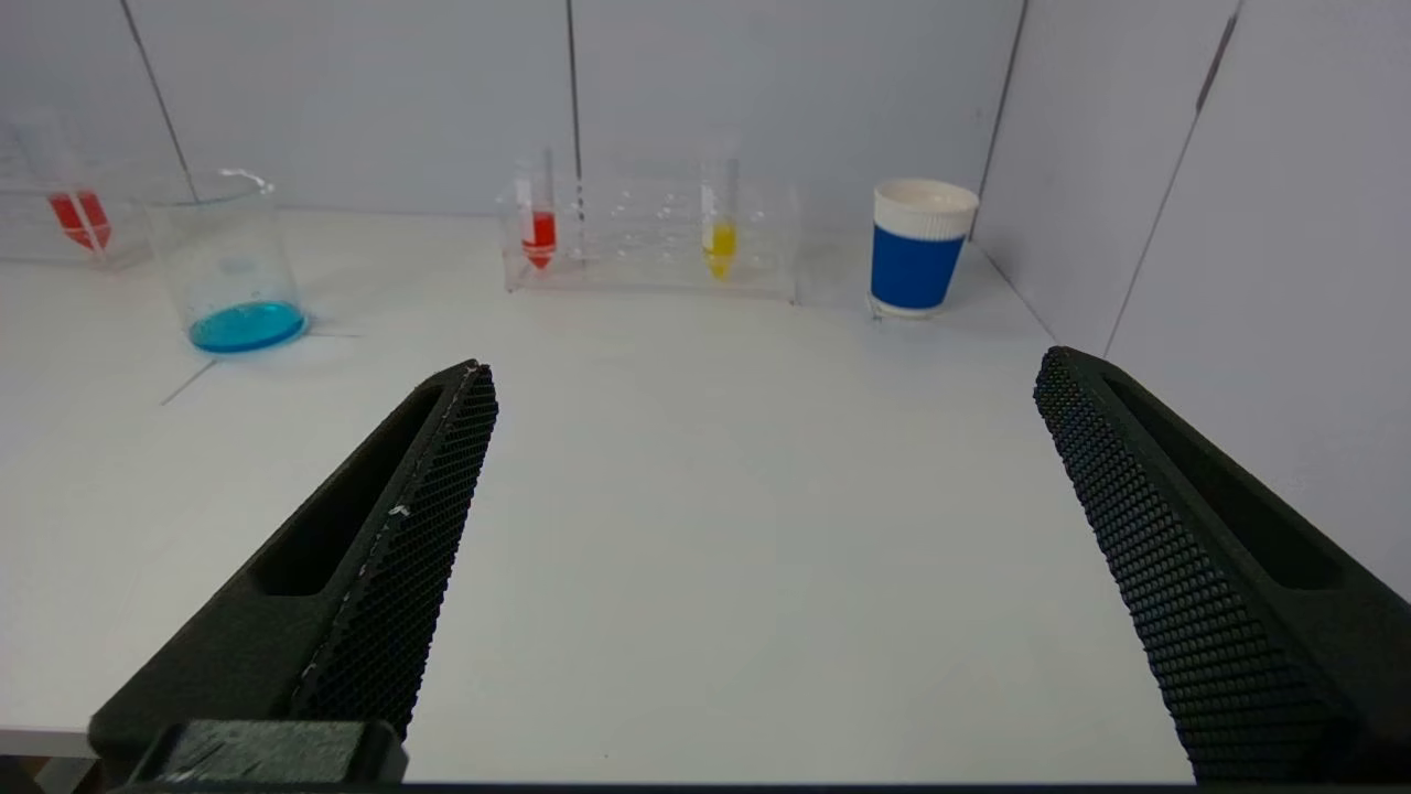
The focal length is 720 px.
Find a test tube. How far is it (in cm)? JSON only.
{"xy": [718, 169], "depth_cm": 53.7}
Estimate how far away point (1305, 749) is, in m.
0.068
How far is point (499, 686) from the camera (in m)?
0.282
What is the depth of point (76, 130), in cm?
70.5
